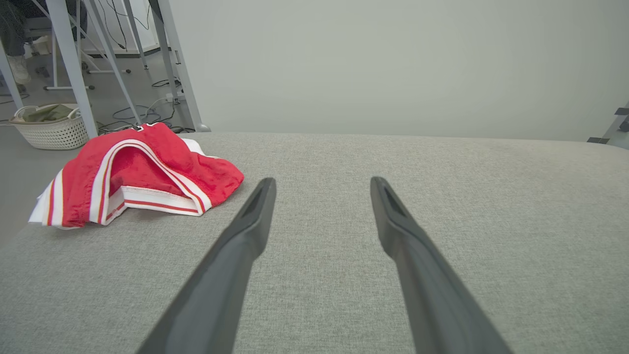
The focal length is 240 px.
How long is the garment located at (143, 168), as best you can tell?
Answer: 20.7 centimeters
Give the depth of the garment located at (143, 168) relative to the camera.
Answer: 26.3 centimeters
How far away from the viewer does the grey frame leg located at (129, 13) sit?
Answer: 191.7 centimeters
